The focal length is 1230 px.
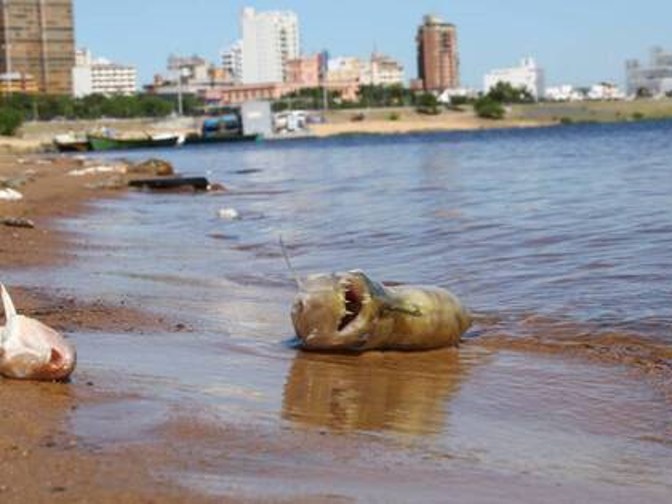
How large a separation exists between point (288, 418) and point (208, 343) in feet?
7.26

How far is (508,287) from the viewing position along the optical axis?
10.7 m

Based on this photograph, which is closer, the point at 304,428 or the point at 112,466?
the point at 112,466

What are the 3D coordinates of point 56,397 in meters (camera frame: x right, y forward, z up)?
(-1.20, 5.30, -0.62)

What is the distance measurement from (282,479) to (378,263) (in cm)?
919

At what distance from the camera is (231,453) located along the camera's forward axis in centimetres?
459

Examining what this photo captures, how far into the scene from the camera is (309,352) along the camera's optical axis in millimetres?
7385

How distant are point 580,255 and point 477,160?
32769 millimetres

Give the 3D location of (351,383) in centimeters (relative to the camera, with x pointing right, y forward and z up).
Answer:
(8, 651, -69)

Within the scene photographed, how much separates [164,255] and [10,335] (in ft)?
28.5

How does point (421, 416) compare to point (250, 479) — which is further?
point (421, 416)

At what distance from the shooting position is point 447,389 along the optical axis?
6.50m

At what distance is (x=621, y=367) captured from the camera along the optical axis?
735 centimetres

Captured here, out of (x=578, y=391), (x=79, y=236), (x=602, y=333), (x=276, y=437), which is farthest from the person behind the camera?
(x=79, y=236)

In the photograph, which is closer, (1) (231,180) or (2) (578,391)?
(2) (578,391)

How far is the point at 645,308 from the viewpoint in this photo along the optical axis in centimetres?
913

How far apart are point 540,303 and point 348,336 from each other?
287 cm

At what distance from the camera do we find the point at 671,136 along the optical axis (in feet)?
210

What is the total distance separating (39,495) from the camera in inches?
147

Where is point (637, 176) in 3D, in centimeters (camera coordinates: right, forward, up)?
(684, 2787, 171)

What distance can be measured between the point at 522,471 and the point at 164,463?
1364mm

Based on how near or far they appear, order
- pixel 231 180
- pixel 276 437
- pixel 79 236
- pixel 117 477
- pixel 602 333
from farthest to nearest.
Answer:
pixel 231 180 > pixel 79 236 > pixel 602 333 > pixel 276 437 > pixel 117 477

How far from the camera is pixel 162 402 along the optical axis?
5467 mm
